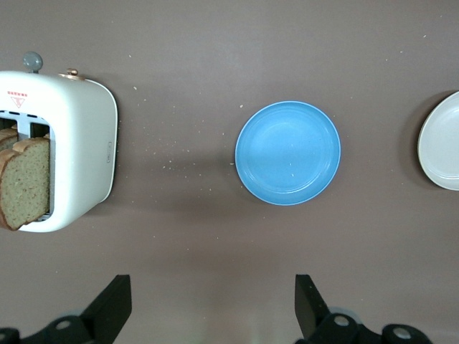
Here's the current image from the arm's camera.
Which edge of the image, left or right, is the toaster closer to than the gripper is?
=> Left.
Looking through the wrist camera, on which side of the gripper would you not find the toaster: right or left?
=> Right.
